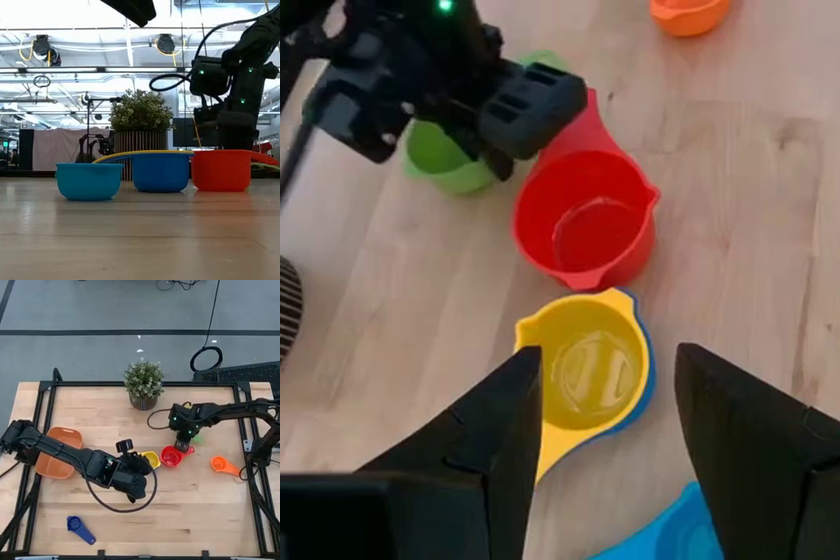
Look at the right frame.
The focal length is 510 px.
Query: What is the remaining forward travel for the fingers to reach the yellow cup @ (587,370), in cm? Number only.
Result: 17.7
